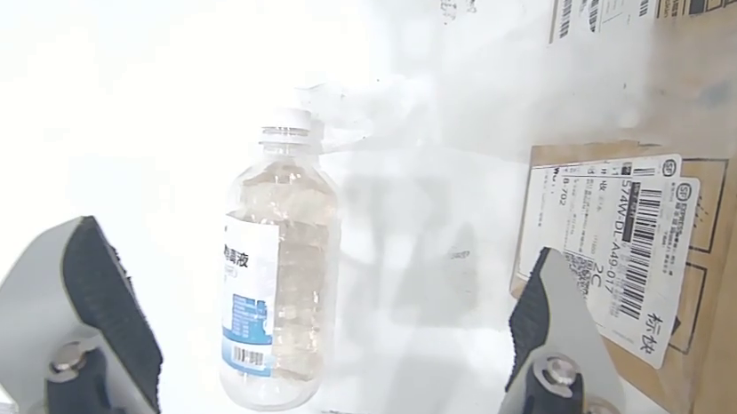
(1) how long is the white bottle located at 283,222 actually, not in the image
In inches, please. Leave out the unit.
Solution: 7.1
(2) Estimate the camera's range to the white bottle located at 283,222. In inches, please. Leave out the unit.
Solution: 9.3
